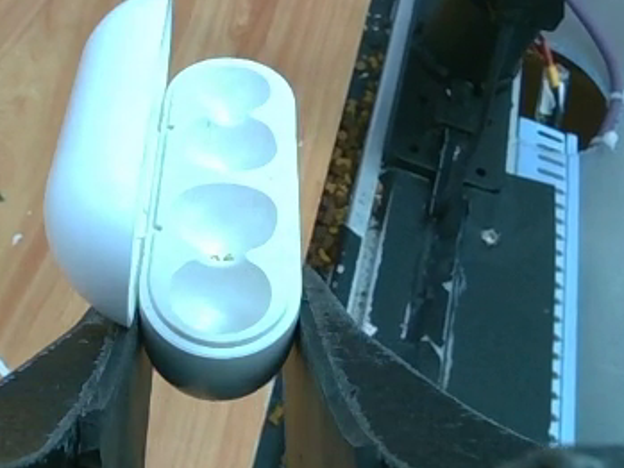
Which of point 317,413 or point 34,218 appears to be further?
point 34,218

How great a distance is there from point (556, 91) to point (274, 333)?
453 millimetres

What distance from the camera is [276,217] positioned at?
0.122 m

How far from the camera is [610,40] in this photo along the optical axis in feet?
1.842

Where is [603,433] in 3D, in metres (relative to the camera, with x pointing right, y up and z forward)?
(0.138, -0.095, 0.392)

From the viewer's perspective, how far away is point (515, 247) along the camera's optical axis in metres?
0.435

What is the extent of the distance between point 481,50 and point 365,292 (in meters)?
0.165

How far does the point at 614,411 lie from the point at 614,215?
0.410 feet

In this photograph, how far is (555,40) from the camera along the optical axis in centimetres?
54.6

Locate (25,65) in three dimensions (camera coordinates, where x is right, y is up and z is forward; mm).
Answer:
(-159, 94, 411)

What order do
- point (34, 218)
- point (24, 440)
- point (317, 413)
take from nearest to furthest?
point (24, 440), point (317, 413), point (34, 218)

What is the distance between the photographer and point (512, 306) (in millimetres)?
415

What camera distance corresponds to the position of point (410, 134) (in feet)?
1.493

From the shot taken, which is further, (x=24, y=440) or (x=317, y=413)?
(x=317, y=413)

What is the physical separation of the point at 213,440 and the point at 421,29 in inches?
11.36

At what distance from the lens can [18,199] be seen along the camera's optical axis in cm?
36.9

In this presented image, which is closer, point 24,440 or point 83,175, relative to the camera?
point 24,440

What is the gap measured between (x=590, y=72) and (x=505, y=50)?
0.376 ft

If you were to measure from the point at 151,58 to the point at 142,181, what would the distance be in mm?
21

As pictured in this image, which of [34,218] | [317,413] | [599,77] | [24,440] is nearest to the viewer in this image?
[24,440]

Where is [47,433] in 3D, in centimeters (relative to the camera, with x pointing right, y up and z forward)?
(-2.5, -1.9, 7.2)

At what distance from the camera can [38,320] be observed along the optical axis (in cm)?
34.1

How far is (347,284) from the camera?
39.7 centimetres
